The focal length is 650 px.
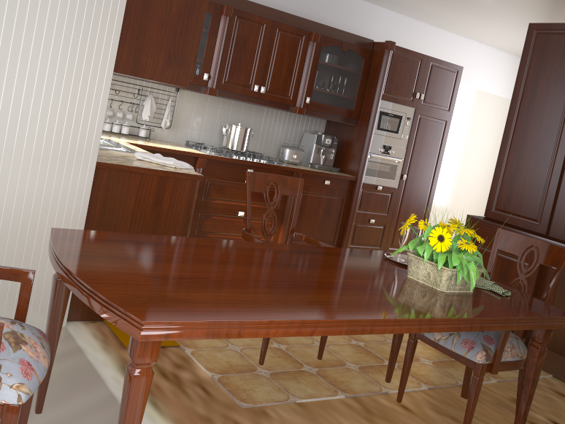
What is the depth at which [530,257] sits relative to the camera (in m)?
4.16

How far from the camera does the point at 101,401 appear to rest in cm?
256

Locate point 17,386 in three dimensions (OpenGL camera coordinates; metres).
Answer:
(-0.57, -0.37, -1.40)

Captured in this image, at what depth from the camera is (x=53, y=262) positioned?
5.51ft

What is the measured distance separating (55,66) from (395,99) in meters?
3.72

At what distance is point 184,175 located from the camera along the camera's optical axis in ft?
11.2

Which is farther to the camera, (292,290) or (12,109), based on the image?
(12,109)

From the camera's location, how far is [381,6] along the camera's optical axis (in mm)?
6144

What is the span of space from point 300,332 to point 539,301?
3.88 feet

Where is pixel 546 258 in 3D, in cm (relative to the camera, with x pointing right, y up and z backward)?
(104, -18, -258)

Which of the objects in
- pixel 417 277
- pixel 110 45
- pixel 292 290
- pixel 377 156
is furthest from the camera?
pixel 377 156

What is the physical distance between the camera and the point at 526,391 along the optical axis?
2.27 meters

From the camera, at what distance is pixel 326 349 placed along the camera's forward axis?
3.65m

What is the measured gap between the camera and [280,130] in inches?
231

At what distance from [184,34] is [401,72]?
9.79ft

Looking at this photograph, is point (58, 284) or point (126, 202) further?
point (126, 202)

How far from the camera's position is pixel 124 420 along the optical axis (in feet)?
4.62

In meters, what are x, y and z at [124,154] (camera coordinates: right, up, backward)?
(-0.91, 0.33, -3.68)

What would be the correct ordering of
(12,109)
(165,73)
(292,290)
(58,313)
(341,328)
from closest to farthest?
(341,328)
(292,290)
(58,313)
(12,109)
(165,73)

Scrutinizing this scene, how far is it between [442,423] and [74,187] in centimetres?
201

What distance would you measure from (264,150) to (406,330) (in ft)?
13.7

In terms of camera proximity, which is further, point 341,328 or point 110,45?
point 110,45

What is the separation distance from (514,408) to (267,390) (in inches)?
53.2
